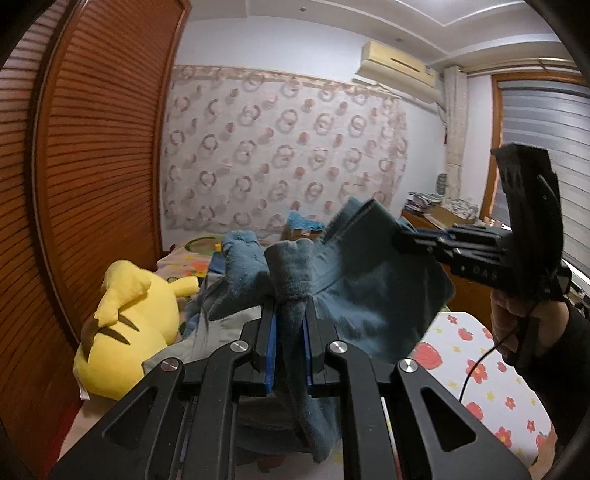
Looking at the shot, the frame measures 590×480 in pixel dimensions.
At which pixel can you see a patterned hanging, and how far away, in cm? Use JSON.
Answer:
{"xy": [288, 148], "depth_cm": 174.1}

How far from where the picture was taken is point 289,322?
0.099 metres

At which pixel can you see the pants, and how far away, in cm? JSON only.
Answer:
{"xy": [354, 288], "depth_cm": 15.6}

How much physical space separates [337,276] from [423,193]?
2.276 m

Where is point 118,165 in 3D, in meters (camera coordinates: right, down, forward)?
(-0.564, -0.274, 0.560)

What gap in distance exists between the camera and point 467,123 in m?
1.396

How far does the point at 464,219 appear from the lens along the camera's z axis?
1.423 metres

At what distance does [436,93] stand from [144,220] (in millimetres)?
2501

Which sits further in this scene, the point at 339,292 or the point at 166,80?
the point at 166,80

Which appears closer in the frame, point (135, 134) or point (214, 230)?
point (135, 134)

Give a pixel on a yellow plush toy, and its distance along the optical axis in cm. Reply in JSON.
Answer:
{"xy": [136, 332], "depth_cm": 35.4}

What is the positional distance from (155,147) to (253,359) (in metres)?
1.025

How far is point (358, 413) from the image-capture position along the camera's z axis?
44 millimetres

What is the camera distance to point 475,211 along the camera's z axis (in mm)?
1441

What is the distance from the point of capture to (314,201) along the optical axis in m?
1.934

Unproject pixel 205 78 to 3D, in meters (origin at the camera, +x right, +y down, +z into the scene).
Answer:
(-0.687, -1.407, 1.405)

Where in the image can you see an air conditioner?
[398, 63]

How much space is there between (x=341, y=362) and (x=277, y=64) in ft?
6.849

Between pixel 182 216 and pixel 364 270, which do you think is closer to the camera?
pixel 364 270

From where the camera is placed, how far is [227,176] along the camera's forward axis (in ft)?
5.816

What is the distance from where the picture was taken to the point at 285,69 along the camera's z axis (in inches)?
57.63
